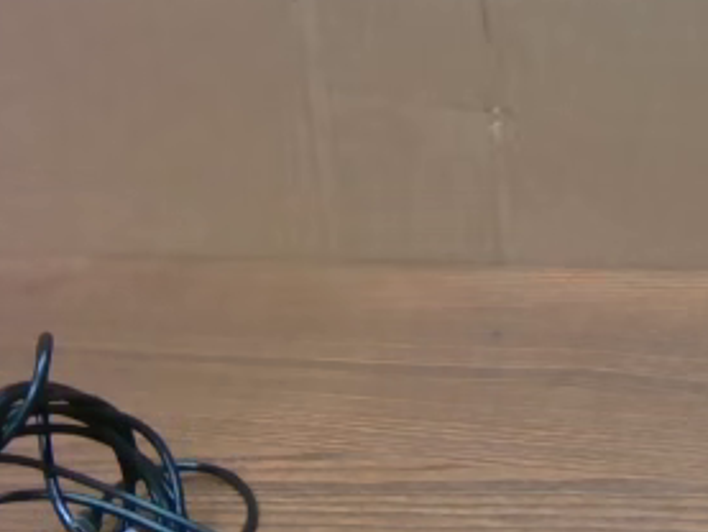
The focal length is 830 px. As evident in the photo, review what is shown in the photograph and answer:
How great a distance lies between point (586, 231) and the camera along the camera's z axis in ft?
1.988

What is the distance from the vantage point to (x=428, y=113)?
62.2cm

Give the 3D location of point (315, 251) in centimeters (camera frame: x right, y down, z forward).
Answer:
(-2.8, -1.1, 70.8)

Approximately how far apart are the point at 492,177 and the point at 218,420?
0.268m

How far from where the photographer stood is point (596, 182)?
589mm

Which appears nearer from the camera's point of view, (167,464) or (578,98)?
(167,464)

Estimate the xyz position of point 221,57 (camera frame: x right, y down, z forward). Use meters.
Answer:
(-0.098, -0.160, 0.674)

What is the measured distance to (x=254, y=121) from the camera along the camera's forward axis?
0.684 meters

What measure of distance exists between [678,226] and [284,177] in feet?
1.028

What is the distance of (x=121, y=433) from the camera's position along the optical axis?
0.395 meters

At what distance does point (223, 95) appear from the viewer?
68.7 centimetres

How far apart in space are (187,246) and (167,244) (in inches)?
0.78

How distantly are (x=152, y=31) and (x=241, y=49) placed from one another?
0.250 ft

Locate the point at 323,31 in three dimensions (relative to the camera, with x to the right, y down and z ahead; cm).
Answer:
(-2.0, -17.2, 63.2)

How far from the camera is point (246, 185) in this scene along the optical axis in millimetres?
710

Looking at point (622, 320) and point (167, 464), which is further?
point (622, 320)

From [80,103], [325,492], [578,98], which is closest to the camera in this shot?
[325,492]

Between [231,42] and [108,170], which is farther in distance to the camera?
[108,170]

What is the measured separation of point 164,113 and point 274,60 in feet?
0.371

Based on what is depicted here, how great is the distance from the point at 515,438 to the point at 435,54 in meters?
0.299

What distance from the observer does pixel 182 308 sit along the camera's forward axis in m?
0.660

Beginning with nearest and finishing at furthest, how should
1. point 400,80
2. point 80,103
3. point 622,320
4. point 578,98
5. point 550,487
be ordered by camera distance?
point 550,487
point 622,320
point 578,98
point 400,80
point 80,103

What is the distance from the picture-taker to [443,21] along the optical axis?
0.592m
